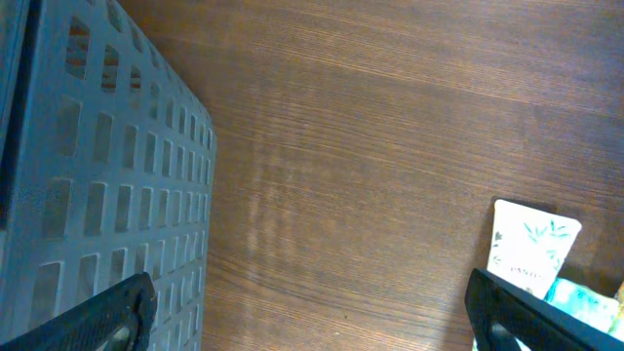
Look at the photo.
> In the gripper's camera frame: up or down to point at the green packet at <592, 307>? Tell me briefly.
Down, in its own frame.
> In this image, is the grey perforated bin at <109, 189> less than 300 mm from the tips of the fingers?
yes
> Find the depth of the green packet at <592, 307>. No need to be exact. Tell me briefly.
About 300 mm.
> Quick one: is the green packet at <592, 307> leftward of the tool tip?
no
